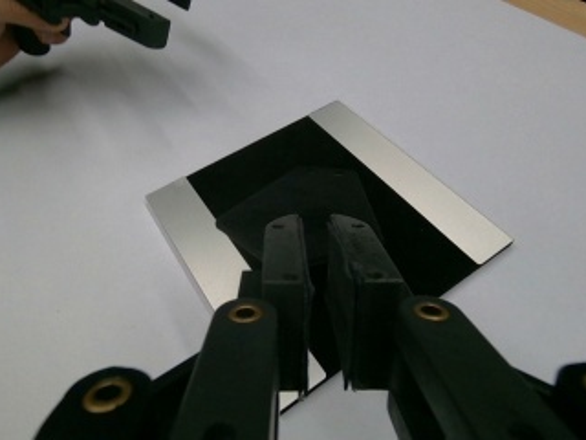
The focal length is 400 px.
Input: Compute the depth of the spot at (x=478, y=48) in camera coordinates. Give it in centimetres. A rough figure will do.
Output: 34 centimetres.
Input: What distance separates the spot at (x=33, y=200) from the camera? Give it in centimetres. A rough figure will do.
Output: Around 26 centimetres.
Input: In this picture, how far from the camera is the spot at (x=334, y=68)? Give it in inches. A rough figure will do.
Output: About 13 inches.
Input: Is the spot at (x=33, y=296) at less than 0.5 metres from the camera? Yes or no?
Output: yes
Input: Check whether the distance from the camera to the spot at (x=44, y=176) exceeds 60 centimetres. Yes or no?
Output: no
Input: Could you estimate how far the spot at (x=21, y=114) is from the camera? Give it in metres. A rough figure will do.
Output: Its depth is about 0.31 metres.
